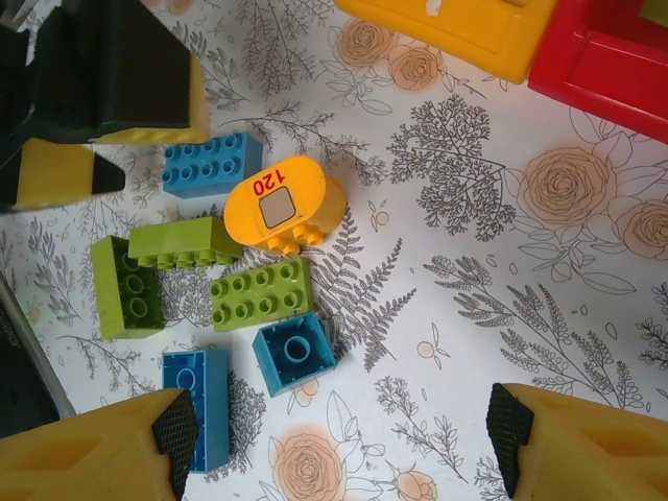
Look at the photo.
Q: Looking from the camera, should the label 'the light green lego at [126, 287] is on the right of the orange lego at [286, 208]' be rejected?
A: yes
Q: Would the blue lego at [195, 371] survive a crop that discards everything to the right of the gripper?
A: yes
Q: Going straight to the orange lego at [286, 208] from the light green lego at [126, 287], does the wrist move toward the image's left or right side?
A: right
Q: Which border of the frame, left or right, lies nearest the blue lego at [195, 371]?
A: left
